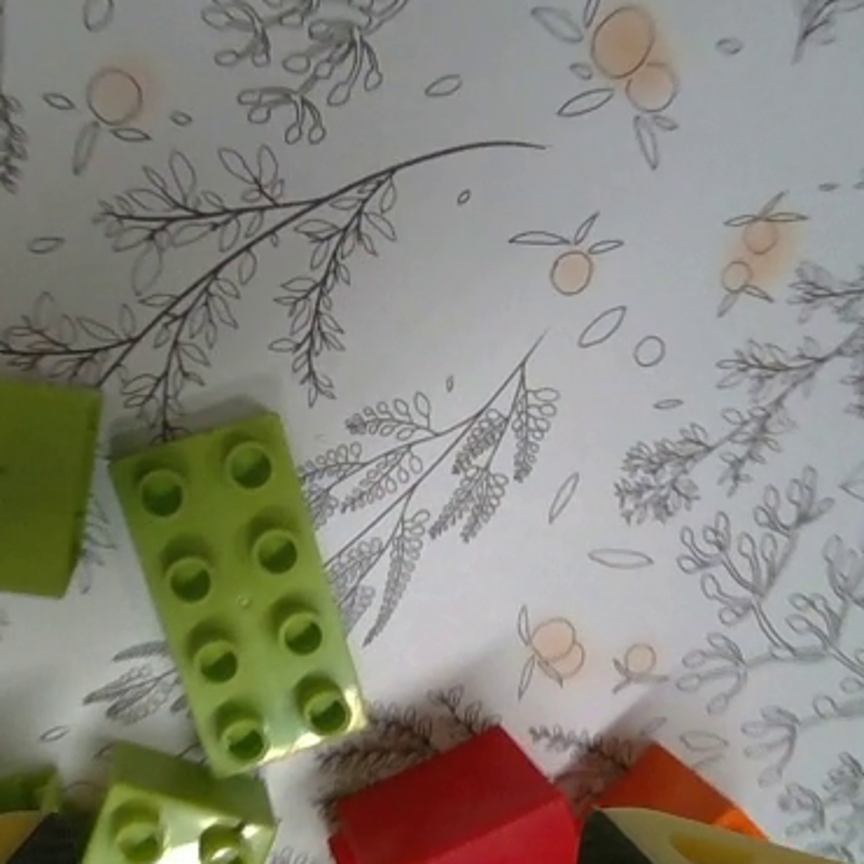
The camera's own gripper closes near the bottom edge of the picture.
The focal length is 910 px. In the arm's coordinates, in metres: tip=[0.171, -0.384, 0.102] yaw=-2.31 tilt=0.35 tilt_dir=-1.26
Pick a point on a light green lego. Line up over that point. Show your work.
Light green lego: at (216, 503)
Spot straight below the gripper: (249, 652)
Offset right in the picture: about -0.005 m
Offset up in the picture: about 0.028 m
Picture right, in the arm's axes = (cos(yaw), sin(yaw)) = (cos(-2.31), sin(-2.31)) = (-0.674, -0.739)
Picture up, in the arm's axes = (-sin(yaw), cos(yaw)) = (0.739, -0.674)
Move = offset right * picture right + offset up * picture up = -0.005 * (-0.674, -0.739) + 0.028 * (0.739, -0.674) = (0.024, -0.015) m
Goal = tip + move = (0.171, -0.384) + (0.024, -0.015) = (0.195, -0.399) m
Length of the move = sqrt(0.024^2 + (-0.015)^2) = 0.028 m
Lined up to begin with (within 0.02 m)? 0.028 >= 0.02, so no
